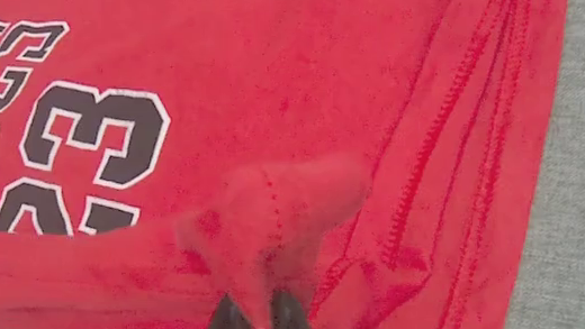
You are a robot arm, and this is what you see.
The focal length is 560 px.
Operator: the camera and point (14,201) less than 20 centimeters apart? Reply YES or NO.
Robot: NO
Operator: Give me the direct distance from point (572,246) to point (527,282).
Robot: 1.6 centimeters
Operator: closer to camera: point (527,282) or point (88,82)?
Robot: point (527,282)
